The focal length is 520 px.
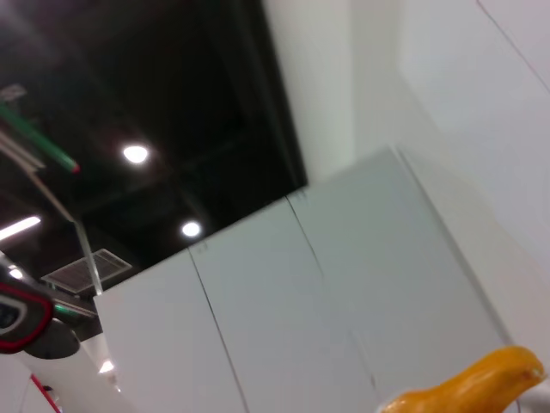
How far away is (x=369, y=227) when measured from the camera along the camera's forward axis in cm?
145.9

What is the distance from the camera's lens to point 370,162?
5.025 ft

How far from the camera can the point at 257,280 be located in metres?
1.485

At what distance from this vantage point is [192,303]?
1.507 meters

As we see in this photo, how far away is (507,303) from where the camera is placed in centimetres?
119.4

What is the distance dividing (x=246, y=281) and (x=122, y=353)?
16.17 inches

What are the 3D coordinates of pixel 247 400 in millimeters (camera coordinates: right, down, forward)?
(-89, 507, 1381)

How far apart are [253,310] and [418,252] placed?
47.7cm

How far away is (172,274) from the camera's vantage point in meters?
1.556

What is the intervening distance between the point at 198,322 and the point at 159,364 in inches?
6.18

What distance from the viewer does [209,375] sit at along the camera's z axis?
4.676ft

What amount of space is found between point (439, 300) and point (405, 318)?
3.90 inches

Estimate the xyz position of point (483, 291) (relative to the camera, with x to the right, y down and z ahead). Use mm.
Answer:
(511, 210, 1325)

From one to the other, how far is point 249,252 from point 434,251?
1.696ft

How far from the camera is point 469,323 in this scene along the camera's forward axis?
4.299ft

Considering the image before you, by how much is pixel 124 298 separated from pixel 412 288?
2.752 ft

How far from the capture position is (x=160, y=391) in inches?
56.78

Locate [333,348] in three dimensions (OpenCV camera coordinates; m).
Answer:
(0.139, 0.369, 1.374)
